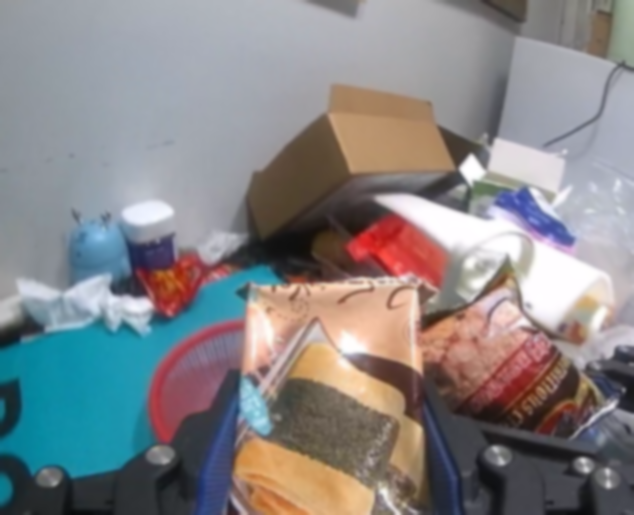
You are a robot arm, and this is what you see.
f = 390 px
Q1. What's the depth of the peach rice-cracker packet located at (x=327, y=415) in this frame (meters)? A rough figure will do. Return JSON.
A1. {"value_m": 0.10}

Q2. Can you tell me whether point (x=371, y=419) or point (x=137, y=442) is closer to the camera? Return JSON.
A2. {"value": "point (x=371, y=419)"}

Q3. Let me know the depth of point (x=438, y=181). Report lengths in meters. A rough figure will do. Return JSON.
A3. {"value_m": 0.59}

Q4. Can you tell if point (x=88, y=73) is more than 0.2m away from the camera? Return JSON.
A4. {"value": true}

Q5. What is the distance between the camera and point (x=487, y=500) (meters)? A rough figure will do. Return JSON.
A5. {"value_m": 0.06}

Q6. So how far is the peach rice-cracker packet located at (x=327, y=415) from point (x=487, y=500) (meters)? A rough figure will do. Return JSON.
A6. {"value_m": 0.05}

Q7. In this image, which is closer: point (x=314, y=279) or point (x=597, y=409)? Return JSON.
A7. {"value": "point (x=597, y=409)"}

